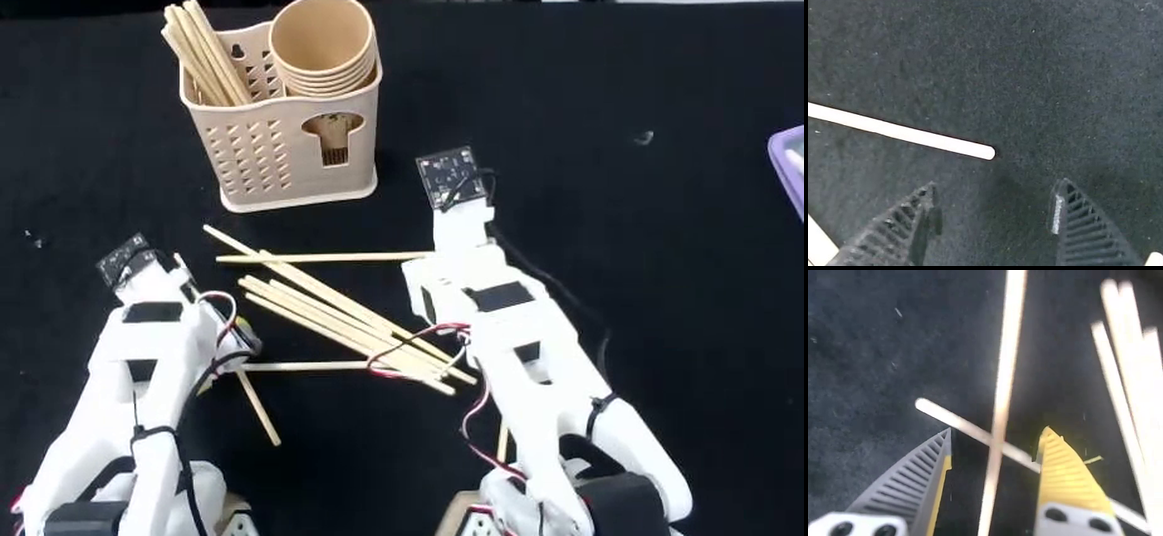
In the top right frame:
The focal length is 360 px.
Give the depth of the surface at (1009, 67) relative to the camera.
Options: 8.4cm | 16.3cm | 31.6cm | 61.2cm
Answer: 16.3cm
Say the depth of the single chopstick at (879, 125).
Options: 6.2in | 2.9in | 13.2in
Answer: 6.2in
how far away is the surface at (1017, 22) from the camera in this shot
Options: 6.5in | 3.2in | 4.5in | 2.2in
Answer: 6.5in
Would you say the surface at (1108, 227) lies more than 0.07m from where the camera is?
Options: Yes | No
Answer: Yes
